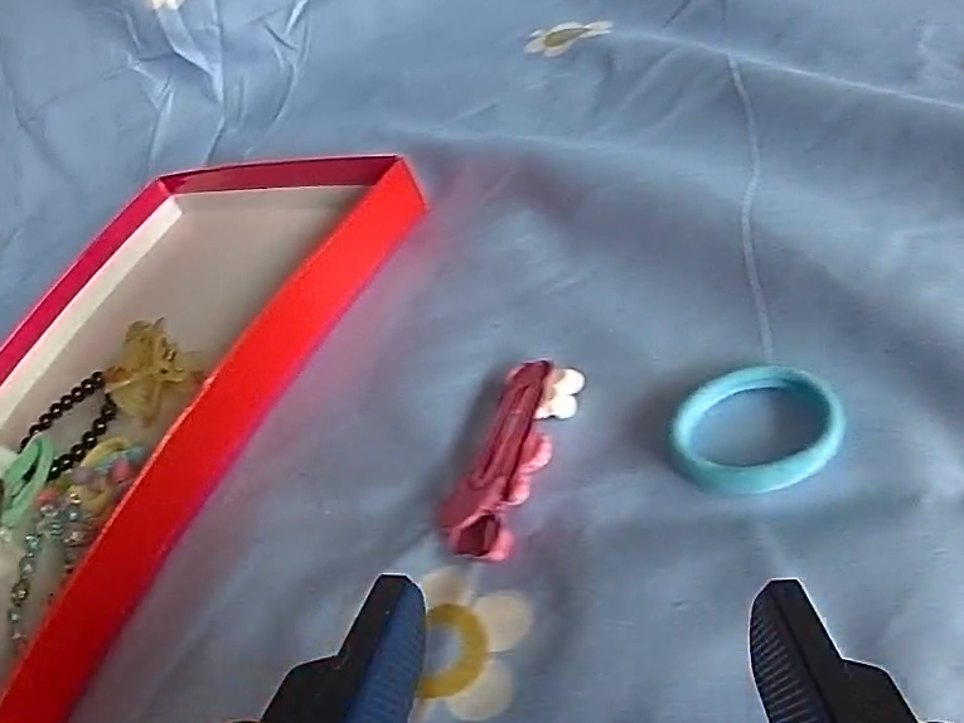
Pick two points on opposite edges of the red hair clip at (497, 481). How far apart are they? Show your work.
Actual size: about 5.8 cm
Endpoints: (462, 557), (553, 363)
Size in the image = sqrt((553 - 462)^2 + (557 - 363)^2) = 214 px
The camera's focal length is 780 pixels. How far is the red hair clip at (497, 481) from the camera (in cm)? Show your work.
Depth = focal length * actual size / size in the image = 780 * 5.8 / 214 = 21.1 cm
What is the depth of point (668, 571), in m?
0.17
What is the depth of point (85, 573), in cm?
19.8
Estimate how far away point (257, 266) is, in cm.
32.9
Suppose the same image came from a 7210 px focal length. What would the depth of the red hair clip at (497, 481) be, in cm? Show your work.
Depth = focal length * actual size / size in the image = 7210 * 5.8 / 214 = 195.4 cm
